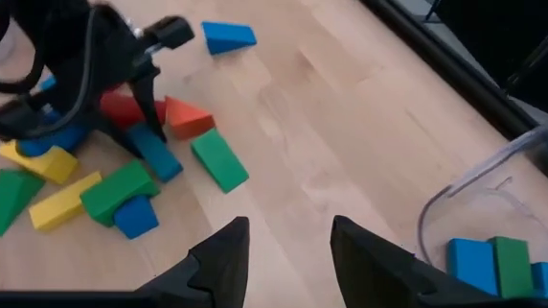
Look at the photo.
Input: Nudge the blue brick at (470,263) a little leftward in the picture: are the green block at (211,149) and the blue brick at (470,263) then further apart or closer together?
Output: closer together
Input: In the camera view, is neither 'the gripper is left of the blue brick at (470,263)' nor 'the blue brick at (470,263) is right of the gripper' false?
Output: yes
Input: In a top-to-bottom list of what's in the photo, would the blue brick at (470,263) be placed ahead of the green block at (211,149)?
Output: no
